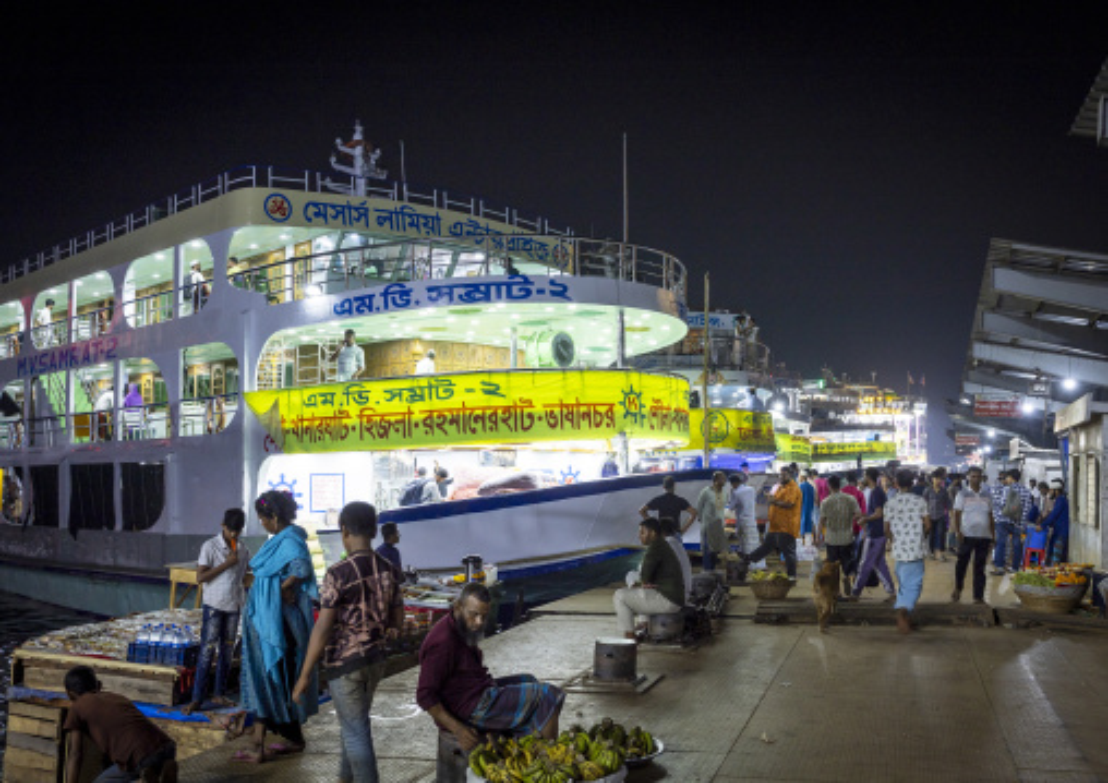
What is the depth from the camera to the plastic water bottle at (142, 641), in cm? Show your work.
Edge pixels: (145, 624), (144, 663)
Real size across the line of sight ~ 34.2 cm
Size in pixels = sqrt((145 - 144)**2 + (663 - 624)**2) = 39 px
Focal length ~ 990 px
Distance = focal length * real size / size in pixels = 990 * 34.2 / 39 = 868.2 cm
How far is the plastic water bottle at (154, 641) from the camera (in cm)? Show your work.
Edge pixels: (156, 625), (153, 663)
Real size across the line of sight ~ 33.1 cm
Size in pixels = sqrt((156 - 153)**2 + (663 - 625)**2) = 38 px
Distance = focal length * real size / size in pixels = 990 * 33.1 / 38 = 862.3 cm
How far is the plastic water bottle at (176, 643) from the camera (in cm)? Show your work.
Edge pixels: (177, 626), (175, 665)
Real size across the line of sight ~ 33.7 cm
Size in pixels = sqrt((177 - 175)**2 + (665 - 626)**2) = 39 px
Distance = focal length * real size / size in pixels = 990 * 33.7 / 39 = 855.5 cm
